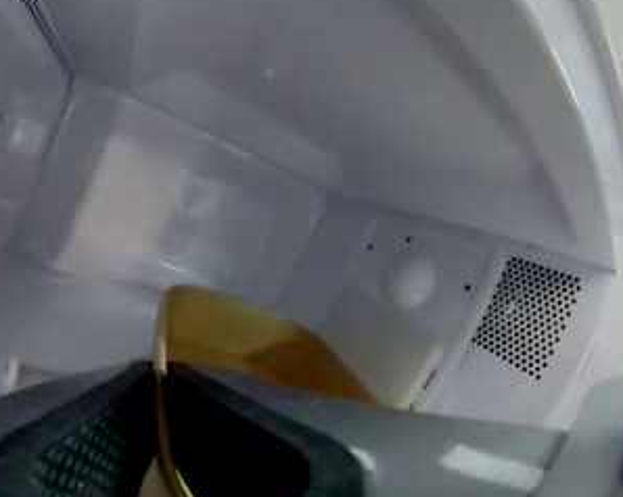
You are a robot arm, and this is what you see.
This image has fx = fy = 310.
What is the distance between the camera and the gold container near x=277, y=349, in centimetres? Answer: 20.2
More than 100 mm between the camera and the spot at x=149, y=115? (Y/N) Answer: Y
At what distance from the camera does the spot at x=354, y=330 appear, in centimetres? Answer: 26.6
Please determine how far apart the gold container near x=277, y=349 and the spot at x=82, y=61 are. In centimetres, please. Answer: 23.4
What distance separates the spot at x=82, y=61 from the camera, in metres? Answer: 0.149
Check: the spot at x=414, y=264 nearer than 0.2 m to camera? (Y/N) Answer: N
